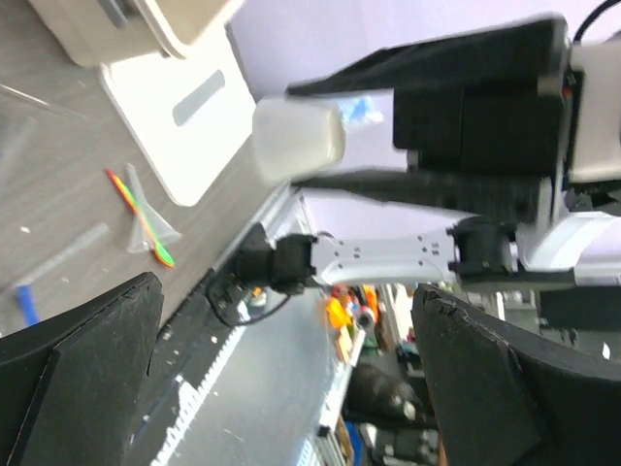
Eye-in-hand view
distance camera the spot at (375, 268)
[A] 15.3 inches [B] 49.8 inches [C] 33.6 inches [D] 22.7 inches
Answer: D
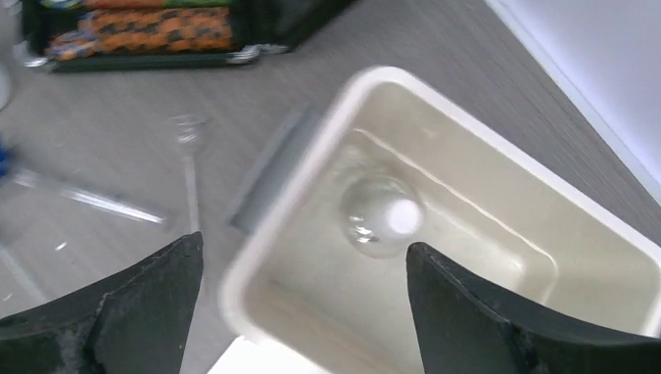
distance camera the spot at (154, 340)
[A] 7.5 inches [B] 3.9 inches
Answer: B
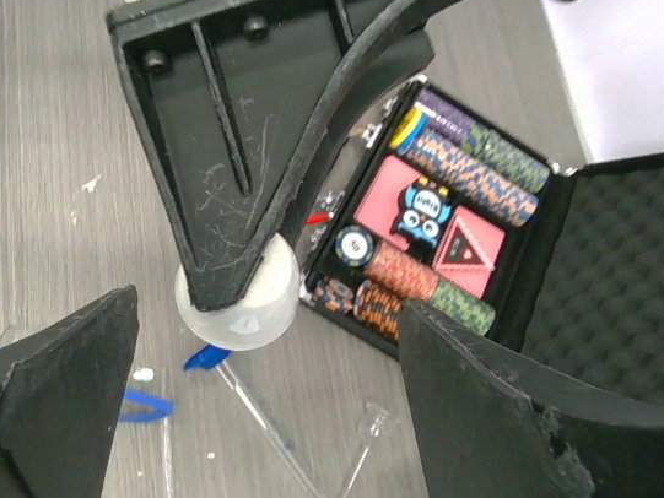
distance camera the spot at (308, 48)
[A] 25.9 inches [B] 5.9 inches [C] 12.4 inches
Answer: B
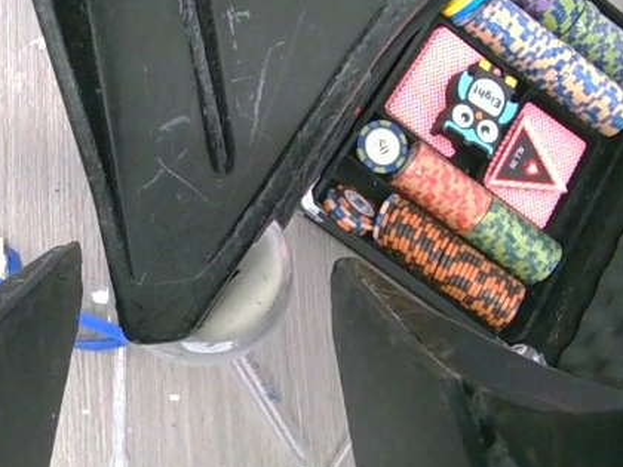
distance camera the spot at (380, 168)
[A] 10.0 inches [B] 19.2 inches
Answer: B
